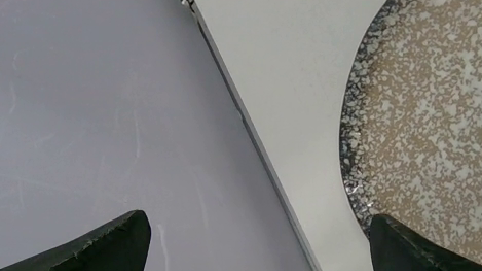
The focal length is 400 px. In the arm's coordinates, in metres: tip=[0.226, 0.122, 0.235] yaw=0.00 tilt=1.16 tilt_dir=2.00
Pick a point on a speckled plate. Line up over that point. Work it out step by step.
Speckled plate: at (475, 116)
Where the gripper would land: (466, 222)
Gap right in the picture ≈ 0.010 m
Gap up in the picture ≈ 0.082 m
Picture right, in the arm's axes = (cos(yaw), sin(yaw)) = (cos(0.00), sin(0.00)) = (1.000, 0.000)
Picture up, in the arm's axes = (-sin(yaw), cos(yaw)) = (0.000, 1.000)
Move = gap right × picture right + gap up × picture up = 0.010 × (1.000, 0.000) + 0.082 × (0.000, 1.000) = (0.010, 0.082) m
Goal = tip + move = (0.226, 0.122) + (0.010, 0.082) = (0.236, 0.204) m
Length of the move = √(0.010² + 0.082²) = 0.083 m
Lined up before the move (within 0.02 m)? 0.083 ≥ 0.02, so no
